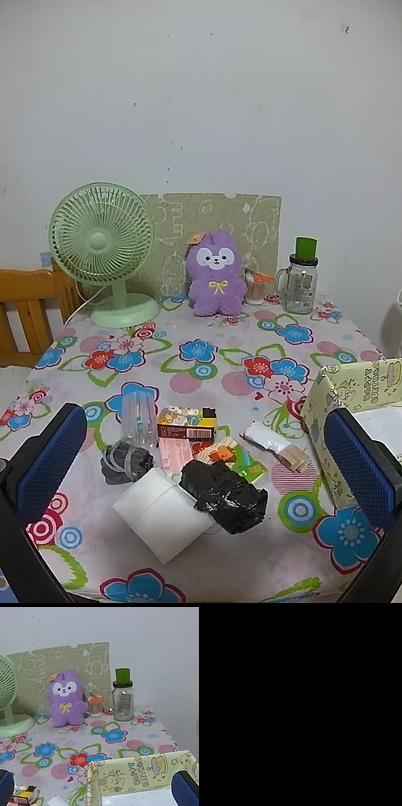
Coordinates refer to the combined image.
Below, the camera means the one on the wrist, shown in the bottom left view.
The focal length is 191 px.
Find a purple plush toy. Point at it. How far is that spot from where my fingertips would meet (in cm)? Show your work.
Where the fingertips would meet: at (93, 770), depth ≈ 12.9 cm
Purple plush toy: at (67, 699), depth ≈ 69.0 cm
Forward = object depth - fingertip depth = 69.0 - 12.9 = 56.1 cm
Right of the fingertips ≈ -9.4 cm
Down from the fingertips ≈ -10.3 cm
Straight-line distance = √(forward² + right² + down²) = √(56.1² + (-9.4)² + (-10.3)²) = 57.8 cm
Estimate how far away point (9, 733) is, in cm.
67.7
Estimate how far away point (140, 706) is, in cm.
81.9
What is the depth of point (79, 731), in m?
0.659
